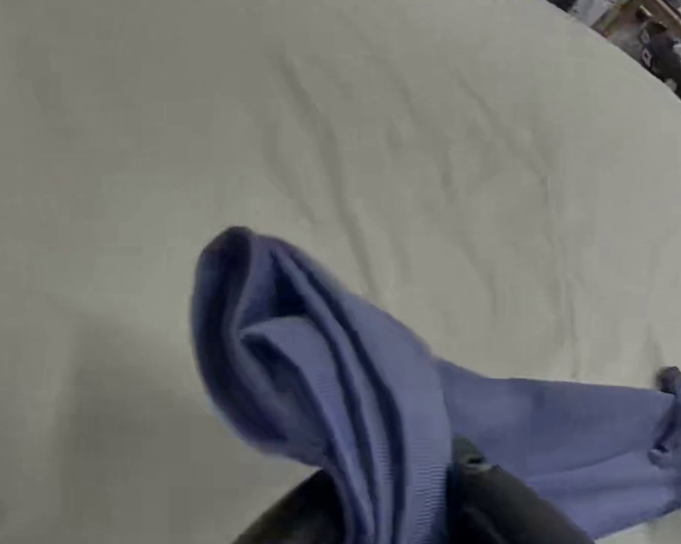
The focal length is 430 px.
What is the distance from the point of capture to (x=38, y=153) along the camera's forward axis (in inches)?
8.63

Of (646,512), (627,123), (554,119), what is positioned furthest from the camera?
(627,123)

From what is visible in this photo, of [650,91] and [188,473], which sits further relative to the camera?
[650,91]

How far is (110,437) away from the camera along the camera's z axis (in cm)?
18.4

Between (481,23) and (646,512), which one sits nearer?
(646,512)

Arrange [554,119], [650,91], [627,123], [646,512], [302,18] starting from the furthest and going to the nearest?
[650,91]
[627,123]
[554,119]
[302,18]
[646,512]

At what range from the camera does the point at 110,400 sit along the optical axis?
0.628ft

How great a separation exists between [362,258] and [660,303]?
1.316 feet

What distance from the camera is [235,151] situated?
0.926 feet

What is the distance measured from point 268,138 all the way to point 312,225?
7.5cm

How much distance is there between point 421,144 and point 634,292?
302 mm

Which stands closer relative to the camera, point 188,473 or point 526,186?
point 188,473

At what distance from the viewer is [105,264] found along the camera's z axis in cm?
21.6

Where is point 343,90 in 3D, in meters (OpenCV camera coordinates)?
(-0.001, -0.160, 0.356)

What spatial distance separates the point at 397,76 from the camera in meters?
0.399

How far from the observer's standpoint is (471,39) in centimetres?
51.4

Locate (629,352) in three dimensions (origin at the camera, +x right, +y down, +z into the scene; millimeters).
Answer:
(291, 88, 363)

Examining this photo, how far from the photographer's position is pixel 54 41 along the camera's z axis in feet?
0.831

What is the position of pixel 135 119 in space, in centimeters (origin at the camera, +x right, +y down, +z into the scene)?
(-14.1, -9.9, 25.9)

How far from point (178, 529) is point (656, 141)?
0.949m

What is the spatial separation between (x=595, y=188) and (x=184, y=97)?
0.476 meters

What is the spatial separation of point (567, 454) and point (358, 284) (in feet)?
0.645

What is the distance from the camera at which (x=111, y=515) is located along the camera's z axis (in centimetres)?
16.9
